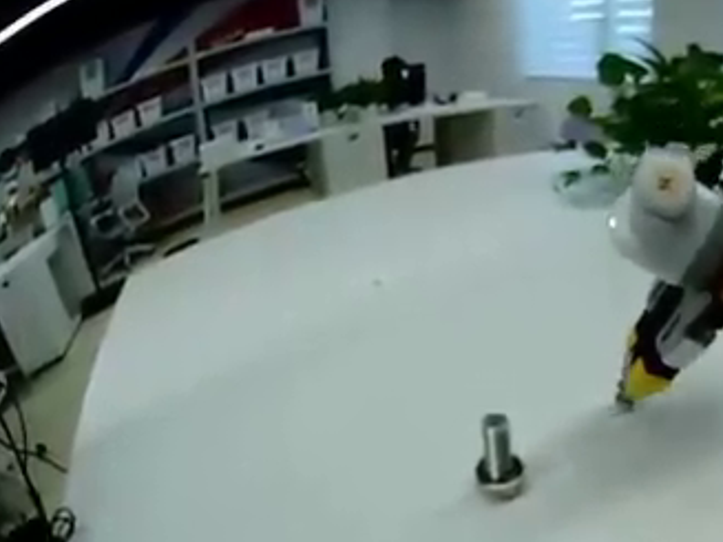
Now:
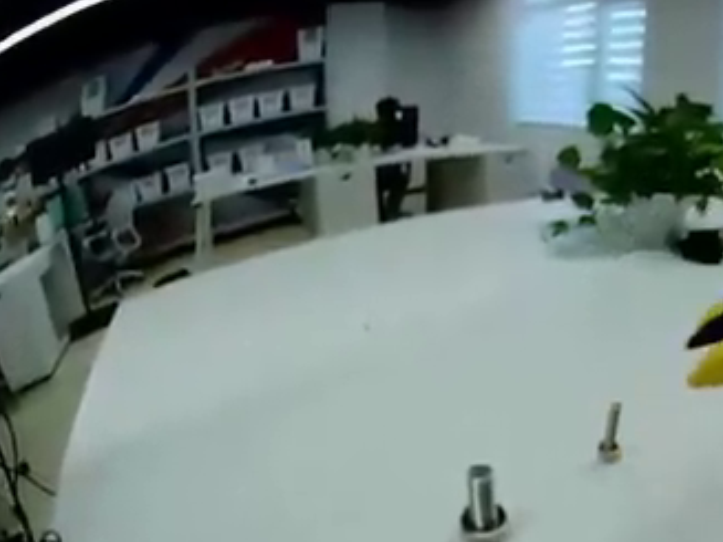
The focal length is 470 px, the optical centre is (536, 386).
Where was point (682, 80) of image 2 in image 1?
[693, 31]
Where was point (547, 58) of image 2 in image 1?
[554, 13]
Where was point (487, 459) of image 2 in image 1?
[502, 408]
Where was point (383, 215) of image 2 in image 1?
[392, 172]
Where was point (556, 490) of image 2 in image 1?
[570, 441]
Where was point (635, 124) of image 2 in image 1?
[647, 74]
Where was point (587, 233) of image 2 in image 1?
[600, 181]
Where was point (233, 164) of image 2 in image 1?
[238, 132]
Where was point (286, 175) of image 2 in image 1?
[292, 139]
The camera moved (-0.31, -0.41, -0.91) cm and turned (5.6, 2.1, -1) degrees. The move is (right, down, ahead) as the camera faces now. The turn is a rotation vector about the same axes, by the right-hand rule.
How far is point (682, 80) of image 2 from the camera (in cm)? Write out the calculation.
In image 1: (693, 31)
Lens distortion: too large to triangulate
Estimated depth: about 243.8 cm
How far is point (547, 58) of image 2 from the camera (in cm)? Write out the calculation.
In image 1: (554, 13)
Lens distortion: too large to triangulate
Estimated depth: about 324.4 cm
